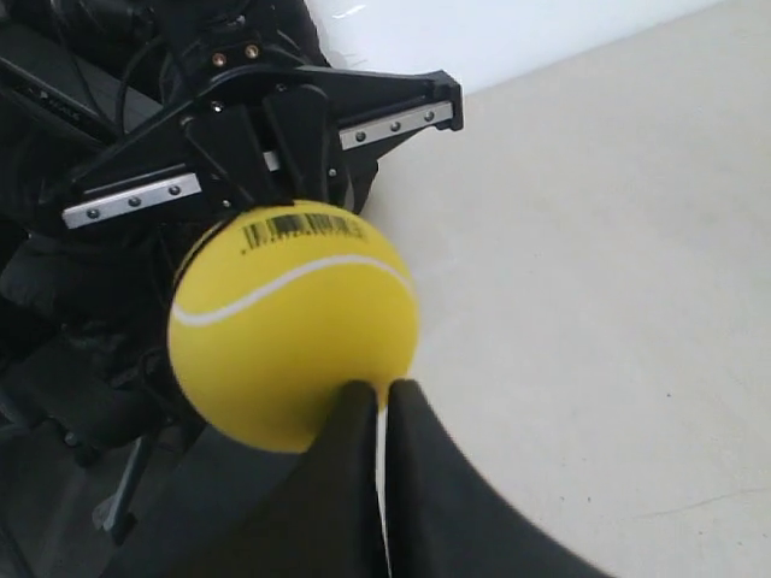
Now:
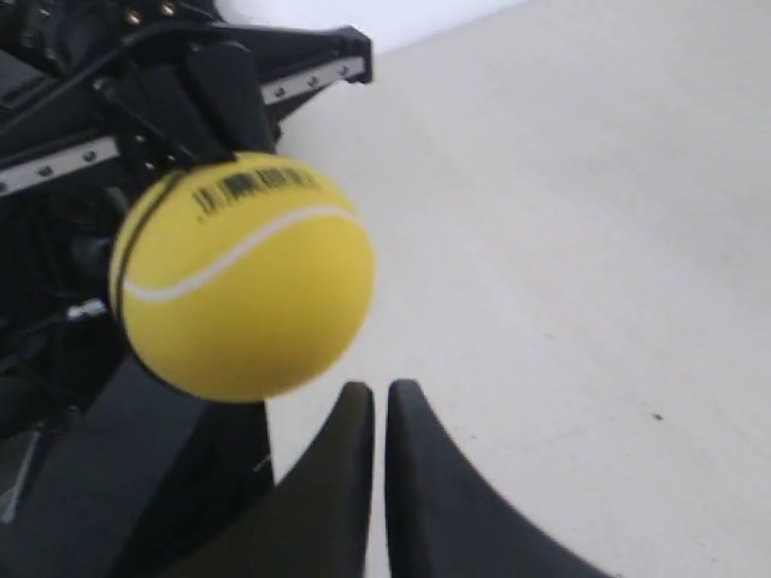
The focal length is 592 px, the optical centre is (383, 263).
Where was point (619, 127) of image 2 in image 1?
[740, 173]
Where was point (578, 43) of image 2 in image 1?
[693, 86]
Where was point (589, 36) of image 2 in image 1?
[705, 79]
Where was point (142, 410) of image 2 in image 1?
hidden
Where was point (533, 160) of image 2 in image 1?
[643, 205]
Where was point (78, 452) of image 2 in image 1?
[188, 467]
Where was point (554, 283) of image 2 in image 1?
[669, 336]
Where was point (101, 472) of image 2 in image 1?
[209, 489]
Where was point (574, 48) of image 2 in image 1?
[687, 91]
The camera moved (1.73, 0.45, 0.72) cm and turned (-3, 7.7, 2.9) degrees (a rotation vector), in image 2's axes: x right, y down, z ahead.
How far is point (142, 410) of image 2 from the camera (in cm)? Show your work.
Same point in image 1: hidden, so can't triangulate
Depth by eye: about 42.1 cm
